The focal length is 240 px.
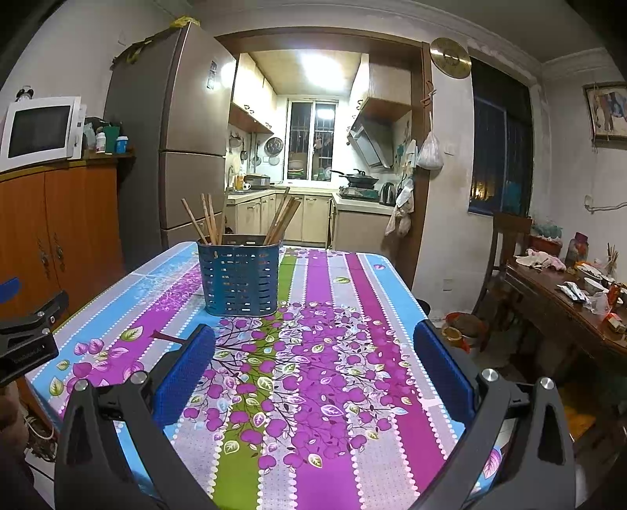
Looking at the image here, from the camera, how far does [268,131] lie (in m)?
3.130

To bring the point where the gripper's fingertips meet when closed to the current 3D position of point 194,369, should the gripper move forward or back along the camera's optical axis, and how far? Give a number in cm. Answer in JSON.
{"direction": "back", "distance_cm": 4.3}

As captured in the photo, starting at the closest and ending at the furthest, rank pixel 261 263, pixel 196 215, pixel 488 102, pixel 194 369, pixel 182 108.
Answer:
1. pixel 194 369
2. pixel 261 263
3. pixel 182 108
4. pixel 196 215
5. pixel 488 102

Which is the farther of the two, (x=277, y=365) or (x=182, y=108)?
(x=182, y=108)

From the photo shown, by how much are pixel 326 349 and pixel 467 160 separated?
5.465ft

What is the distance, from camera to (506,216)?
1417mm

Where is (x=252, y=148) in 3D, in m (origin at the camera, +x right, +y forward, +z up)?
(-0.968, 3.332, 1.695)

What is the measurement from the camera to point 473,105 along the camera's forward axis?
124.7 cm

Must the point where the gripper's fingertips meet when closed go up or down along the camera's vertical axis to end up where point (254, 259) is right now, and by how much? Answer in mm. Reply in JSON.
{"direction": "up", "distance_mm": 35}

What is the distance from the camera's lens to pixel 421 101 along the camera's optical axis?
1283 millimetres

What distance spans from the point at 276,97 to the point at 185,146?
282.9 cm

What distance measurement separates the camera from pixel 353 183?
2370mm

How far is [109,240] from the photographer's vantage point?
0.786m

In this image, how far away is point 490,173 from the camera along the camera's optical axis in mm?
1418

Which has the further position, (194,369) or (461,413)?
(194,369)

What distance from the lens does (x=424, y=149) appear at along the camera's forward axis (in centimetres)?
132.4

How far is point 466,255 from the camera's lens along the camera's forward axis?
5.146 feet

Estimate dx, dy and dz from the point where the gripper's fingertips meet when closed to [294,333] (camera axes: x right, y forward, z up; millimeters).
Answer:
(-36, 274, -93)

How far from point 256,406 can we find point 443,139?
1.721 meters

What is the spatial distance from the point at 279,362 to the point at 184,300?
0.272 m

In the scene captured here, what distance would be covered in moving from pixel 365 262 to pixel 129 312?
677 millimetres

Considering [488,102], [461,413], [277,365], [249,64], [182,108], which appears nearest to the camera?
[461,413]

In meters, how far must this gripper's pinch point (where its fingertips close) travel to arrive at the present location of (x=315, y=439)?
0.185

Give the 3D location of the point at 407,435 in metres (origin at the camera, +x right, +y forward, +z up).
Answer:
(0.110, 0.213, -0.209)

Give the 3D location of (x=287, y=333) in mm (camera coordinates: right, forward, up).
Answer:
(-47, 401, -129)

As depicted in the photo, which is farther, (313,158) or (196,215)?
(313,158)

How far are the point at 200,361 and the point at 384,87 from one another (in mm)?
2016
